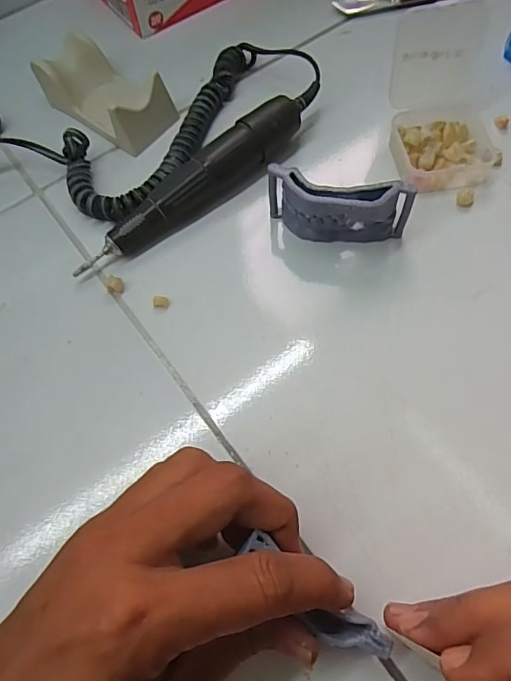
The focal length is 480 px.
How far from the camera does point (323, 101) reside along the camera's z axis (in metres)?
0.34

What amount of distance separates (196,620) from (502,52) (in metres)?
0.41

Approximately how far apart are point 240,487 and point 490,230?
22.2 cm

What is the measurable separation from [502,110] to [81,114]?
0.955ft

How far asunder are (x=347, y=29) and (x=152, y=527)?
386mm

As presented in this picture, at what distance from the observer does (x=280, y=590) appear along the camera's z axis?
6.32 inches

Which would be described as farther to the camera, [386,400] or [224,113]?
[224,113]

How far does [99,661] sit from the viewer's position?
13.9 cm

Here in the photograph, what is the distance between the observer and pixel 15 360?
1.137 feet

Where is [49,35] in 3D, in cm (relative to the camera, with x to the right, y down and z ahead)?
(-17.0, -25.2, 39.8)

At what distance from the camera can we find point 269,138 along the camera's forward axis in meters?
0.30

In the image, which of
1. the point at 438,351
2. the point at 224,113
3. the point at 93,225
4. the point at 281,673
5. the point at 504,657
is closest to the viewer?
the point at 504,657

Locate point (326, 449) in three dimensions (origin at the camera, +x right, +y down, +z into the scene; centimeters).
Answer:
(3.6, 5.6, 24.1)

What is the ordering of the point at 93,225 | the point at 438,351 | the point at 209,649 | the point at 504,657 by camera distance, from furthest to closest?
the point at 93,225, the point at 438,351, the point at 209,649, the point at 504,657

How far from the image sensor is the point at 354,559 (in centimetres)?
21.9

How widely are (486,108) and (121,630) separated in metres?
0.36

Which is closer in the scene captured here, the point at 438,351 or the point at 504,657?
the point at 504,657

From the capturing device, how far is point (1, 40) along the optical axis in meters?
0.39

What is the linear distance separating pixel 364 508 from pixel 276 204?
0.597 ft

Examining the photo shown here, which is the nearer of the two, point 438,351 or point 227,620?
point 227,620

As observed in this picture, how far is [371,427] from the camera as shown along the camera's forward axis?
24.4 cm

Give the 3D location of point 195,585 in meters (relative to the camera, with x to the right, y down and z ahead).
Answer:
(-0.019, 0.080, 0.154)

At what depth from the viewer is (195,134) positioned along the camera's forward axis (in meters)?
0.32
